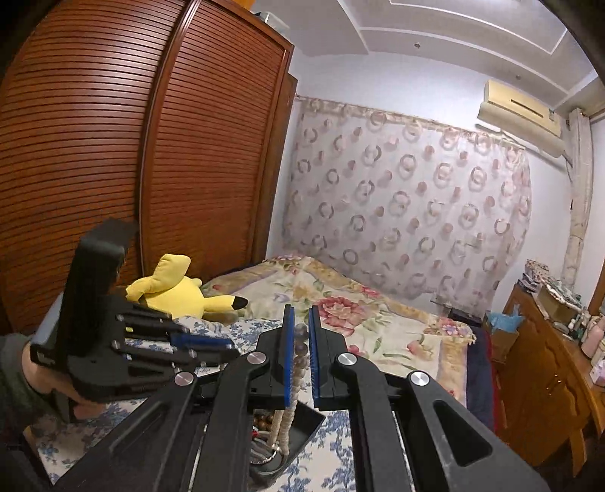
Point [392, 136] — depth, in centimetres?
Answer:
171.0 centimetres
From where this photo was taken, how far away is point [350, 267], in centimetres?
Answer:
215.4 centimetres
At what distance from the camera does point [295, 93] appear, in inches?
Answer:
78.3 inches
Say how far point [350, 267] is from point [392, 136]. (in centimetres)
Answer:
125.6 centimetres
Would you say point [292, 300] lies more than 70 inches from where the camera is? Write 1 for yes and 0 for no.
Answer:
0
